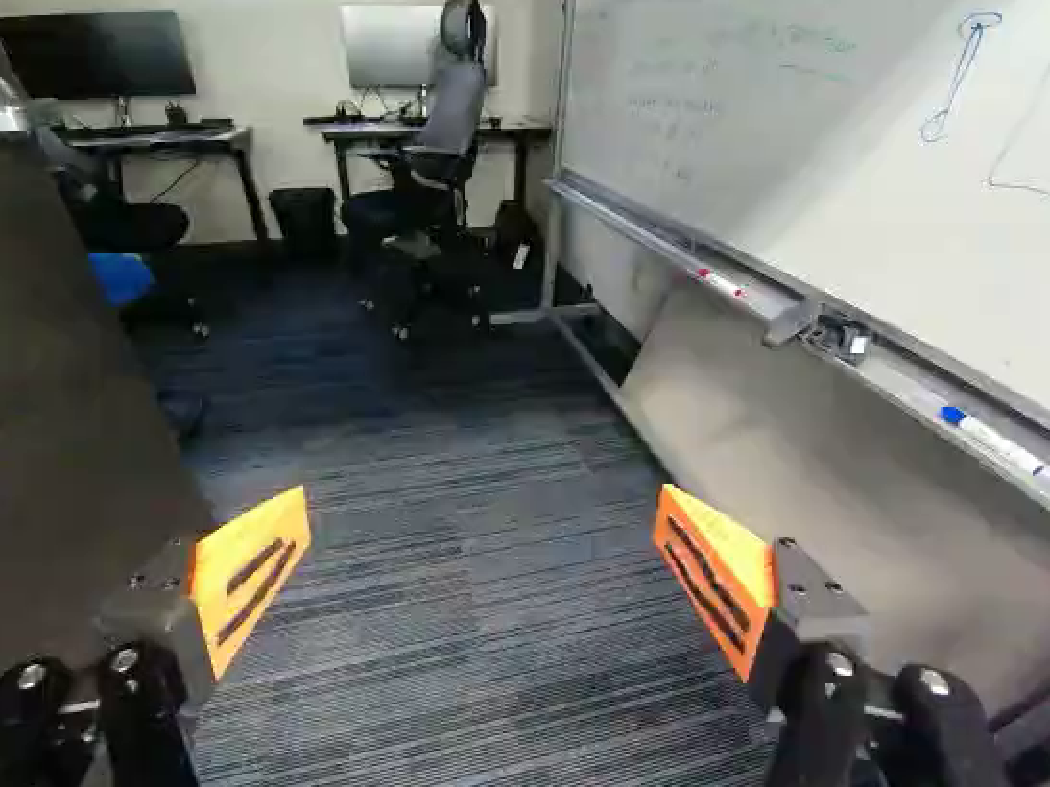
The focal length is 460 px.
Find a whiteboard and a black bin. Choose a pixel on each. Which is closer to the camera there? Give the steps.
Whiteboard: at (830, 93), depth: about 71.4 cm
Black bin: at (300, 208), depth: about 274.8 cm
Comparison: 71.4 < 274.8
Answer: whiteboard
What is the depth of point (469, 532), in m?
1.25
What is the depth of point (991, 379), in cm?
55.8
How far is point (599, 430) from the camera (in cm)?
158.8
